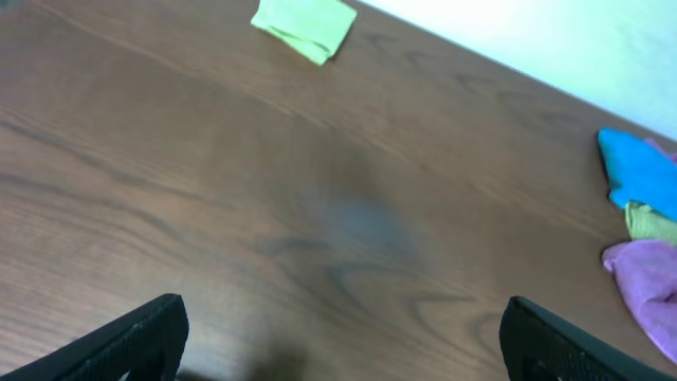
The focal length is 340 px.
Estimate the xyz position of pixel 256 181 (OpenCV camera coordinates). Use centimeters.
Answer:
(-12.0, -1.4, 48.4)

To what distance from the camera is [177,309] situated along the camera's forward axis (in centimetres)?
9.2

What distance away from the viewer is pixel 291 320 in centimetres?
41.7

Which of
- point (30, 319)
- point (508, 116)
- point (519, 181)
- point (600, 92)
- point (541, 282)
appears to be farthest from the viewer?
point (600, 92)

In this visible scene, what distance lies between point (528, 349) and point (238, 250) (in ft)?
1.309

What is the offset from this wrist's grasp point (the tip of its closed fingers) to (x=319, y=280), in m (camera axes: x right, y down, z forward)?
(-0.027, 0.082, 0.350)

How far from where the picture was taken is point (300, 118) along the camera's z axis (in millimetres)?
551

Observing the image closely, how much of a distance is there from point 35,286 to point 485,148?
2.188 ft

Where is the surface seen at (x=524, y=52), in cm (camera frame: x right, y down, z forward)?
(38.7, -29.4, 72.2)

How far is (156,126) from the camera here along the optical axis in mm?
485

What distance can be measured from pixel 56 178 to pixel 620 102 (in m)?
1.039

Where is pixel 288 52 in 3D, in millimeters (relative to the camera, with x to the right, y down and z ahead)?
(-94, -246, 607)

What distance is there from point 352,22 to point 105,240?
0.569 m

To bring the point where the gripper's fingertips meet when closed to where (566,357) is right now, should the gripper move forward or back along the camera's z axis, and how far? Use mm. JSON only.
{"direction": "back", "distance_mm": 27}

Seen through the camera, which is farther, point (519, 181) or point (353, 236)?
point (519, 181)

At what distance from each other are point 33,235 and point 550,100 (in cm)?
90.3

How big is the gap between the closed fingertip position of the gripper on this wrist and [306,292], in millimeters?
356

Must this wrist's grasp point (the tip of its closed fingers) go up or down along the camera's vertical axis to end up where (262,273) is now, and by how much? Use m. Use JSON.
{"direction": "down", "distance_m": 0.070}

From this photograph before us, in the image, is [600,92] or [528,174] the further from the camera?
[600,92]

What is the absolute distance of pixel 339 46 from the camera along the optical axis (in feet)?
2.113

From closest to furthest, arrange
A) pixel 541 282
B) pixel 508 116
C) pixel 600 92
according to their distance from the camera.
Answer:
1. pixel 541 282
2. pixel 508 116
3. pixel 600 92

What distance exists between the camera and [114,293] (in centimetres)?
38.4

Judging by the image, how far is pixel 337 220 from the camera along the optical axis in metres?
0.489

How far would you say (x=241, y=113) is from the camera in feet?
1.732

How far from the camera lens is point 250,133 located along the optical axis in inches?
20.30

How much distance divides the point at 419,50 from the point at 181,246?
1.871 feet

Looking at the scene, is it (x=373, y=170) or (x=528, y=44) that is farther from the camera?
(x=528, y=44)
